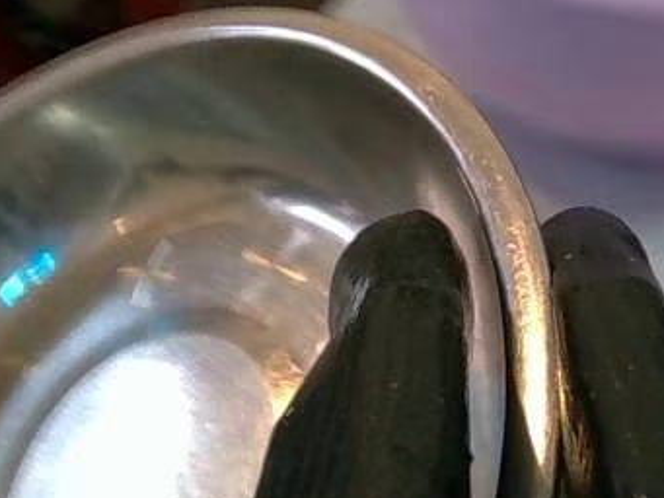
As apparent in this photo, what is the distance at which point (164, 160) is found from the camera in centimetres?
15.8

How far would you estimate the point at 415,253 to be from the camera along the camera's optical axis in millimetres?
84

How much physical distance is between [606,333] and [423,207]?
5.6 cm

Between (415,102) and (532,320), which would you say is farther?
(415,102)

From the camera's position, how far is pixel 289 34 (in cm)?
12.8

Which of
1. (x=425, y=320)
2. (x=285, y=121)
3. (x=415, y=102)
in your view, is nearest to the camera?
(x=425, y=320)

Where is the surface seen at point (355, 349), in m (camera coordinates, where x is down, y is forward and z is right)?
(0.009, 0.069, 0.002)

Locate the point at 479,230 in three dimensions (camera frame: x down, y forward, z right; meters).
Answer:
(-0.002, 0.090, 0.017)

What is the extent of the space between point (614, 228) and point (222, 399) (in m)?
0.08

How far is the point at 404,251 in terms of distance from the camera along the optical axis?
8.5cm

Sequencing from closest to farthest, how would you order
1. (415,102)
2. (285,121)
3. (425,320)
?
(425,320)
(415,102)
(285,121)

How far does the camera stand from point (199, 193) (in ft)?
0.52

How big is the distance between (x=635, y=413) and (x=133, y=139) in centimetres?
11.9

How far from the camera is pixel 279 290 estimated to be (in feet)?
0.48

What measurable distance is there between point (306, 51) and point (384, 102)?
0.057ft

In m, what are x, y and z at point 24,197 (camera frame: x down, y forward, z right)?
(-0.010, 0.160, -0.059)

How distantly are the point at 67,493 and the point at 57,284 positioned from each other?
4.1cm

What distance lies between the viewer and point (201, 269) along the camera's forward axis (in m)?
0.15

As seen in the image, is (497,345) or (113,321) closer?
(497,345)

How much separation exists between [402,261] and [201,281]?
0.256ft

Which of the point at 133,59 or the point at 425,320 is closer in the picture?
the point at 425,320

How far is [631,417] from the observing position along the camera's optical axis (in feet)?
0.20

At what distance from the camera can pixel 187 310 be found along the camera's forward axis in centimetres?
15.4
